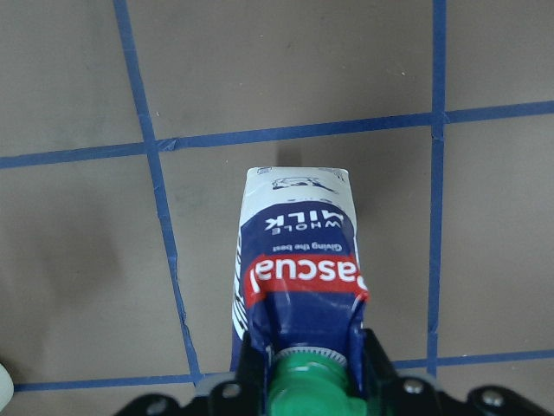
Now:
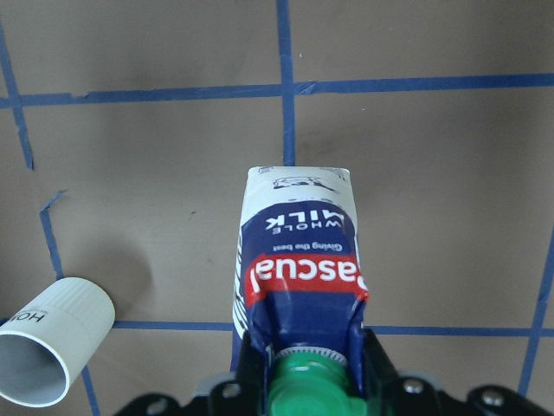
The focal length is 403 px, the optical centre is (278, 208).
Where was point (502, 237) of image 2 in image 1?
[382, 273]
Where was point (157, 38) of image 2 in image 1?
[15, 106]
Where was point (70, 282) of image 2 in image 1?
out of view
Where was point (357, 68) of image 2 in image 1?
[214, 123]
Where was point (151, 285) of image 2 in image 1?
[46, 346]
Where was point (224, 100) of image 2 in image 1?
[90, 160]
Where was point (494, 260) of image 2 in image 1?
[379, 295]
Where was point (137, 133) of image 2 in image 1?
[9, 199]
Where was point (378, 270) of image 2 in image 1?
hidden
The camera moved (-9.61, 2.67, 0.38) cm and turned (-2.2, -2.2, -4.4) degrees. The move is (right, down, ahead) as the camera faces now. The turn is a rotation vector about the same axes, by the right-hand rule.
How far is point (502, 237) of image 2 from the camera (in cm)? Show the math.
Match in image 1: (382, 273)
Lens distortion: small
With the camera's turn undone = (382, 273) rotated by (2.2, 2.2, 4.4) degrees = (393, 266)
Shift in x = 393 − 502 = -109 px
Pixels from centre = 393 − 278 = 115 px
Depth = (focal length × move right − pixels from centre × move ahead) / shift = (403 × (-9.61) − 115 × 0.38) / (-109) = (-3872.83 − 43.7) / (-109) = -3916.53 / (-109) = 35.9 cm
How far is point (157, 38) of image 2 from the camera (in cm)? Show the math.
Match in image 1: (15, 106)
Lens distortion: small
With the camera's turn undone = (15, 106) rotated by (2.2, 2.2, 4.4) degrees = (43, 73)
Shift in x = 43 − 157 = -114 px
Pixels from centre = 43 − 278 = -235 px
Depth = (focal length × move right − pixels from centre × move ahead) / shift = (403 × (-9.61) − (-235) × 0.38) / (-114) = (-3872.83 − (-89.3)) / (-114) = -3783.53 / (-114) = 33.2 cm
